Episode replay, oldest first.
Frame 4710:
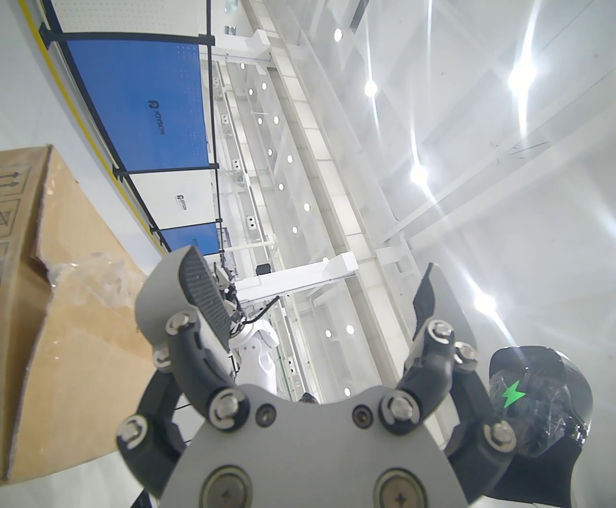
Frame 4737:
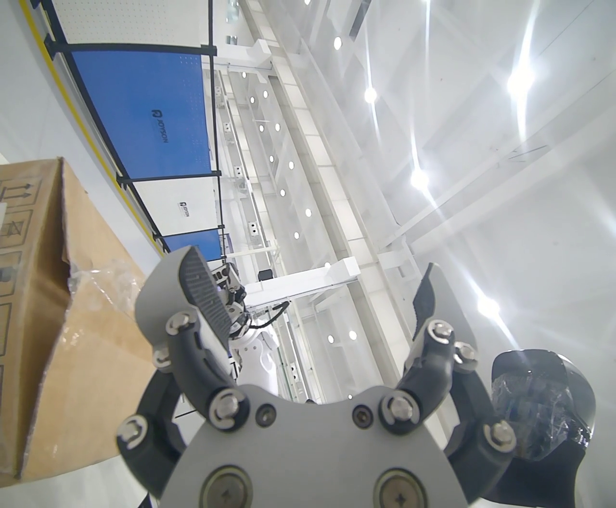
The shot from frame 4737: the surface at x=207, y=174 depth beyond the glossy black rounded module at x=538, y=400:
2.59 m.
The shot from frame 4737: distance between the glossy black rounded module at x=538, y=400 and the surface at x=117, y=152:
3.33 m.
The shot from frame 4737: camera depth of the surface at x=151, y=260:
3.51 m.
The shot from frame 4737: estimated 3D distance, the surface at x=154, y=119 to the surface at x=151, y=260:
2.22 m.
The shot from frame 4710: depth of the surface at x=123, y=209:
2.66 m.
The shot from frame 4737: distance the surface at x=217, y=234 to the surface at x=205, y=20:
3.31 m.
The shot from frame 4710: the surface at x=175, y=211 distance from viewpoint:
3.51 m.
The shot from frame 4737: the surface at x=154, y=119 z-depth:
2.10 m.
